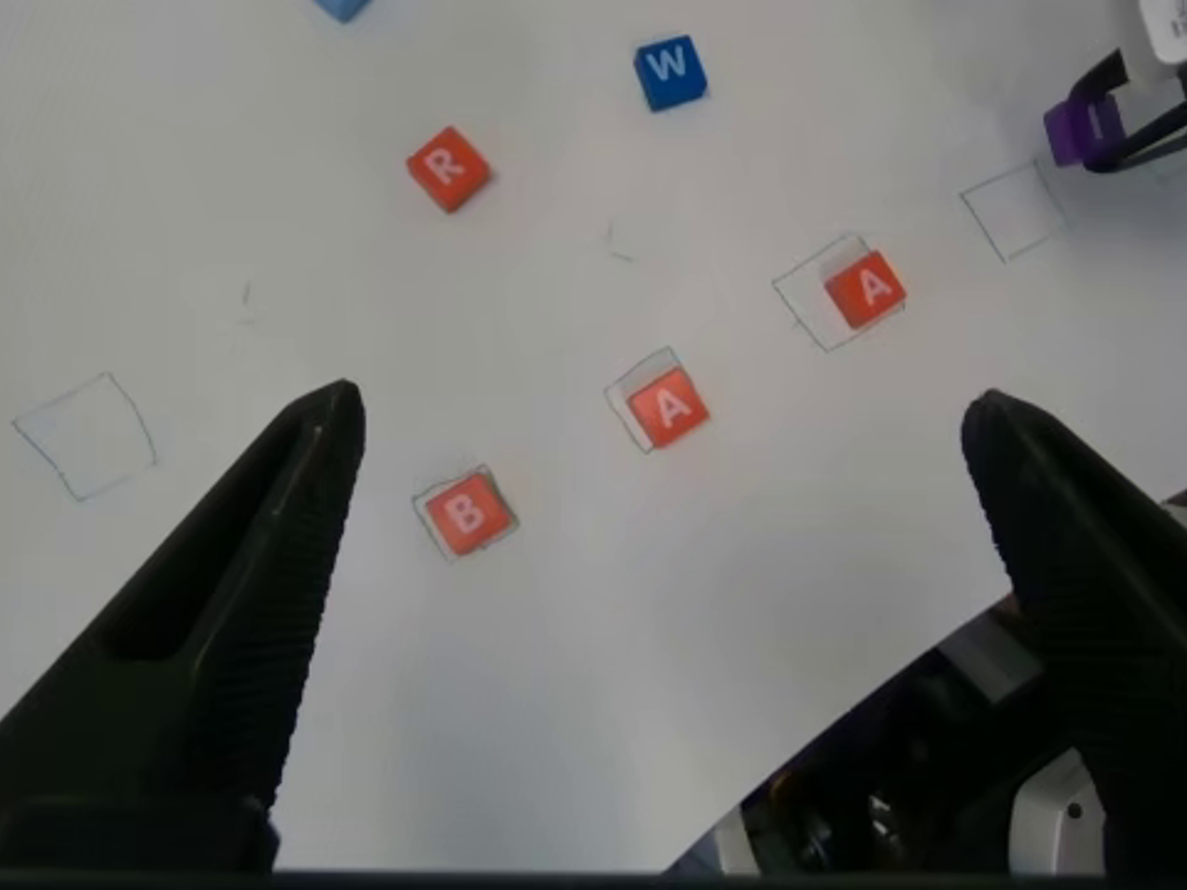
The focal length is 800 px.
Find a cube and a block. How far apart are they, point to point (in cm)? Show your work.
Cube: at (668, 406), depth: about 39.7 cm
Block: at (668, 63), depth: about 41.3 cm
Difference in the image plane: about 17.9 cm
Depth difference = 41.3 - 39.7 = 1.6 cm
Total distance = sqrt(difference in the image plane^2 + depth difference^2) = sqrt(17.9^2 + 1.6^2) = 18.0 cm
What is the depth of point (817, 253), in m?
0.43
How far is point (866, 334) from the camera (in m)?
0.43
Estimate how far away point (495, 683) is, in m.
0.39
